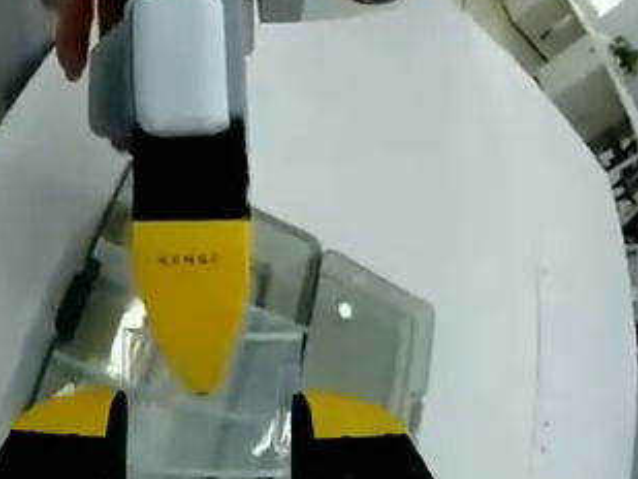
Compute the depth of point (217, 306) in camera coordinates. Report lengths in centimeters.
approximately 10.8 cm
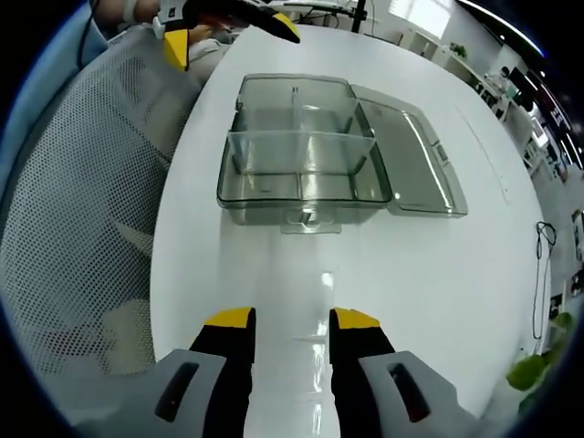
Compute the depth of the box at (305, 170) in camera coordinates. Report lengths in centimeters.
approximately 17.4 cm
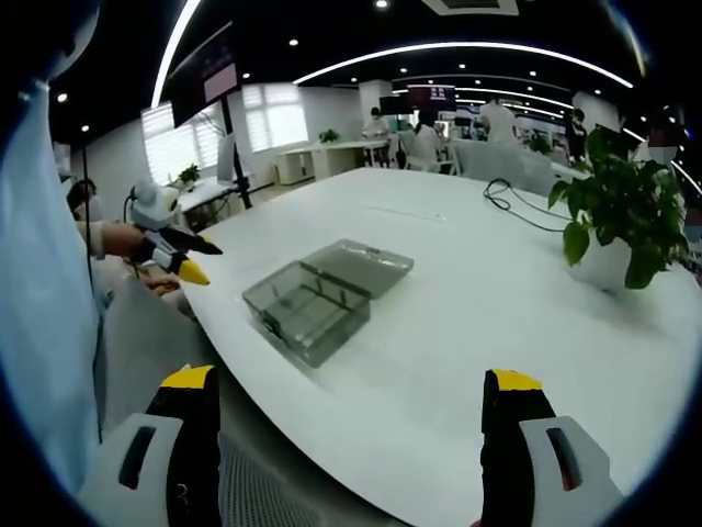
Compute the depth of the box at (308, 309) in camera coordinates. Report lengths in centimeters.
approximately 35.2 cm
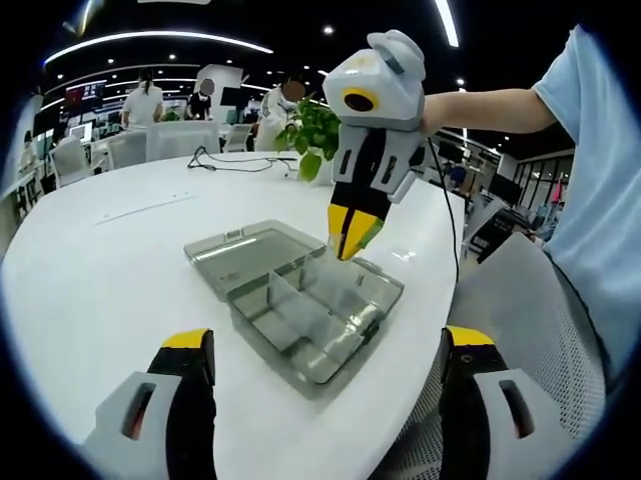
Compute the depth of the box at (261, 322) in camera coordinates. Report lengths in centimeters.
approximately 20.2 cm
